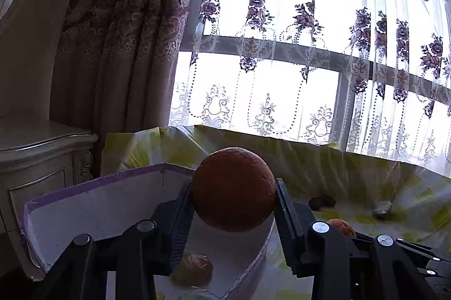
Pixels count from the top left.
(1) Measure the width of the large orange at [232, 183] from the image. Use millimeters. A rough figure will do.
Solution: about 41 millimeters
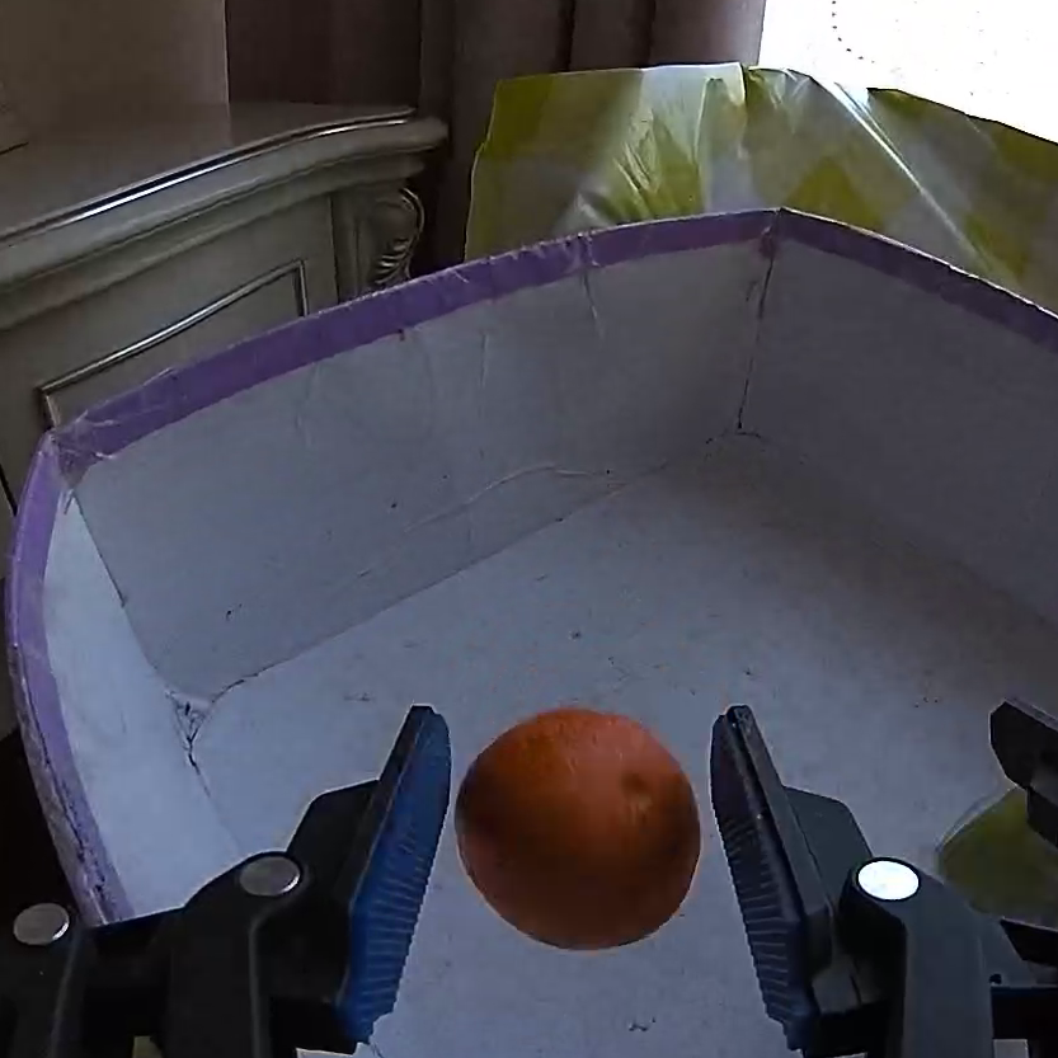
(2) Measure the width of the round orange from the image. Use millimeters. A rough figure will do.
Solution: about 33 millimeters
